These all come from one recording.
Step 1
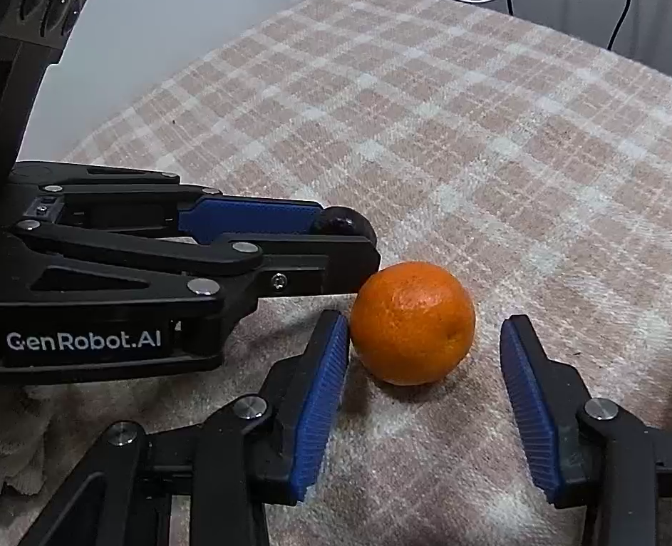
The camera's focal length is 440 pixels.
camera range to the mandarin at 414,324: 115 mm
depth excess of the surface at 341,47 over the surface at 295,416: 182 mm
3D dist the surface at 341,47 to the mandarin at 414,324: 223 mm
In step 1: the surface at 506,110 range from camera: 192 mm
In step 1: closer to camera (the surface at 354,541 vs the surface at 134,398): the surface at 354,541
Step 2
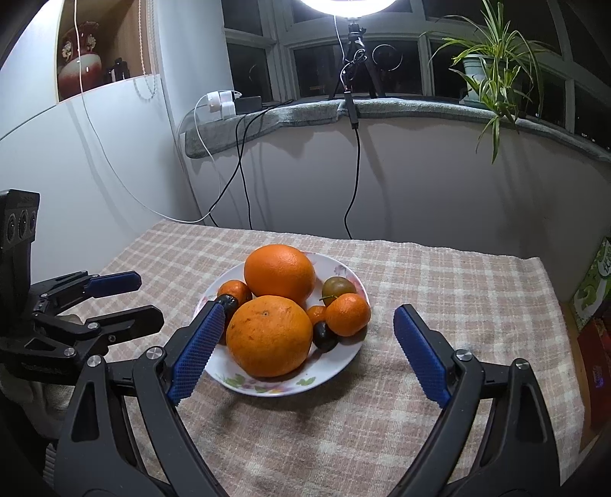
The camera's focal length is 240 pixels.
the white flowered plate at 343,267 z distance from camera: 253 mm
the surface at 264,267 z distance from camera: 223 mm
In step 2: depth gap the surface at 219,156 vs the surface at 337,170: 81 mm
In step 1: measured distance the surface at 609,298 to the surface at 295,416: 113 mm
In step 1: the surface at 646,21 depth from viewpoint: 275 mm
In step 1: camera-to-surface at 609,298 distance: 131 mm
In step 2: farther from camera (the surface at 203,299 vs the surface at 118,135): the surface at 118,135
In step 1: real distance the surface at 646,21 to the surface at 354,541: 440 mm
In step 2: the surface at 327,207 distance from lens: 508 mm
